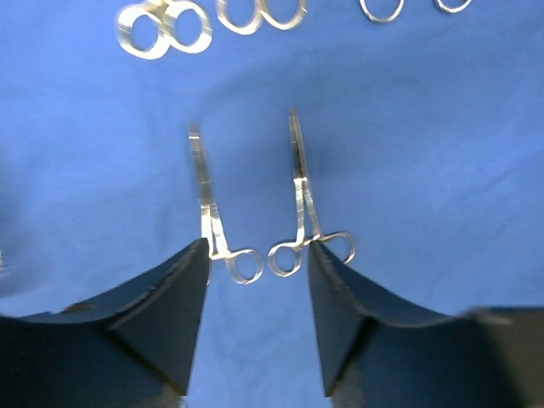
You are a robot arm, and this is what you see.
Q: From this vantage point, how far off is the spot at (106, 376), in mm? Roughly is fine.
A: 60 mm
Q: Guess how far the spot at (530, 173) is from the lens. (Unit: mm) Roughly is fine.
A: 243 mm
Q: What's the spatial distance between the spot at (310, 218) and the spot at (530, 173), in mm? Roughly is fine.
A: 166 mm
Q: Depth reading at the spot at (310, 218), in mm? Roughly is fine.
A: 247 mm
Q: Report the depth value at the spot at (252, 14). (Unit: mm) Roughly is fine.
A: 201 mm
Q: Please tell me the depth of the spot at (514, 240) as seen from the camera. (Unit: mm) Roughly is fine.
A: 261 mm
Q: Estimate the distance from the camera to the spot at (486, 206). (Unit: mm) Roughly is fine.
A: 250 mm
